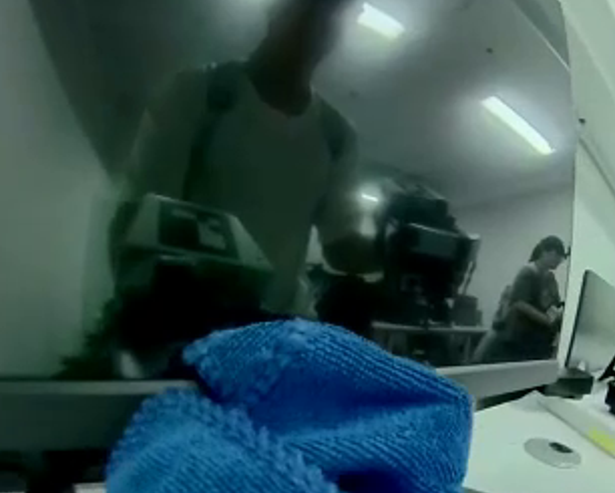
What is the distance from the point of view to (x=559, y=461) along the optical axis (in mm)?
184

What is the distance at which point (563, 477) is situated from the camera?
15.8cm

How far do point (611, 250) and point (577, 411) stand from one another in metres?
1.839

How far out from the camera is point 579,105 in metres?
0.951

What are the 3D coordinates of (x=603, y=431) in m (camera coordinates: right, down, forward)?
(0.346, 0.199, 0.203)

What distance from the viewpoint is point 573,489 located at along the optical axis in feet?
0.455

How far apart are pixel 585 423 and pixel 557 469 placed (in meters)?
0.130

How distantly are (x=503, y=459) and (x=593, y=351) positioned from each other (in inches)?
21.74

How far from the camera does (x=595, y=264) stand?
117.6 centimetres

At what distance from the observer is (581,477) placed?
0.152 metres

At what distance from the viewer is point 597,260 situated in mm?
1196

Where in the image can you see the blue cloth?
[302, 461]

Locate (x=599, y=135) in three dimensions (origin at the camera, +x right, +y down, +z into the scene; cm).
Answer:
(129.4, -62.5, 104.3)

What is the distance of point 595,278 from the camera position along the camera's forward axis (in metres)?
0.464
